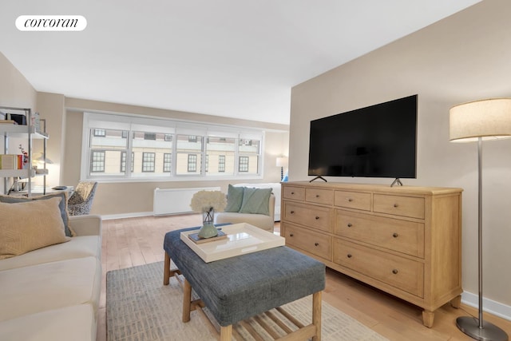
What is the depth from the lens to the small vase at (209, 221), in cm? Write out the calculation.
Edges: (206, 208), (210, 238)
Physical span across the view ~ 23.2 cm
Span in pixels = sqrt((210 - 206)**2 + (238 - 208)**2) = 30 px
Focal length ~ 230 px
Depth = focal length * physical span / span in pixels = 230 * 23.2 / 30 = 177.9 cm
